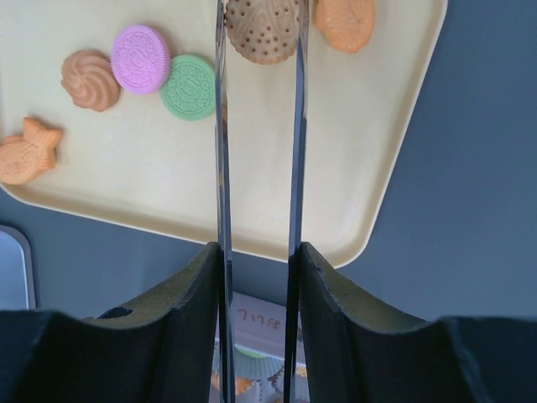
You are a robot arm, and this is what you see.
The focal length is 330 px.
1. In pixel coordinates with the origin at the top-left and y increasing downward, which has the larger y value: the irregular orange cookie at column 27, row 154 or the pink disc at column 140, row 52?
the irregular orange cookie
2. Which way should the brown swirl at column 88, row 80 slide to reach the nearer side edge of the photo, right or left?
left
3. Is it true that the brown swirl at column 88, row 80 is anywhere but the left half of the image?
no
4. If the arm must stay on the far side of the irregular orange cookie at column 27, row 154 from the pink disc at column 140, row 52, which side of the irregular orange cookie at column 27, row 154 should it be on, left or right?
left
